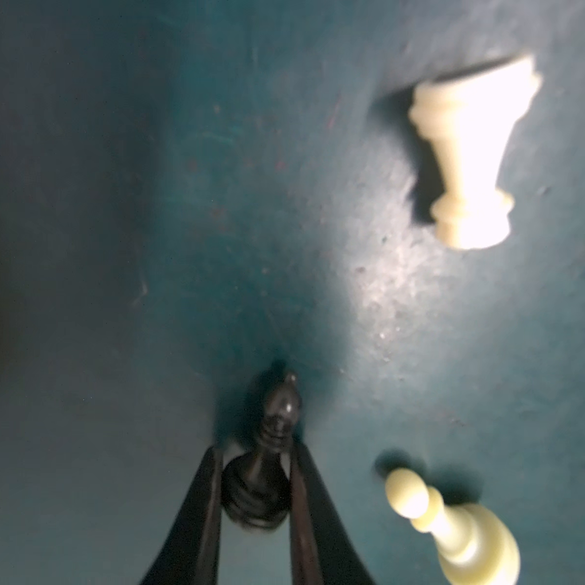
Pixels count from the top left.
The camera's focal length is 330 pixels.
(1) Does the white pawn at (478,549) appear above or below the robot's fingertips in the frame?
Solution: below
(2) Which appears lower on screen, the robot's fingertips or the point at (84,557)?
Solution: the point at (84,557)
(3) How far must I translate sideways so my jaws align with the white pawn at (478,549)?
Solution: right 0.059 m
